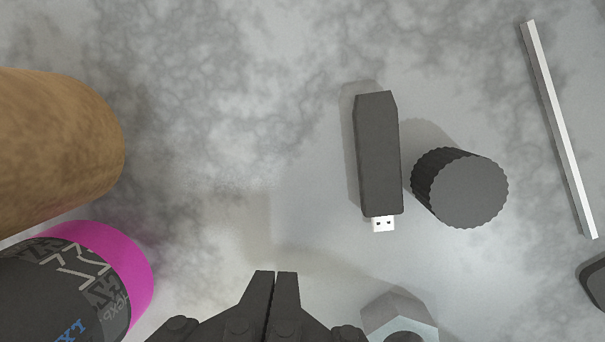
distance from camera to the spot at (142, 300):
10.9 centimetres
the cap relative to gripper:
5.6 centimetres to the right, 3.9 centimetres up and 0.2 centimetres forward
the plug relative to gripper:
3.3 centimetres to the right, 4.5 centimetres up and 1.2 centimetres forward
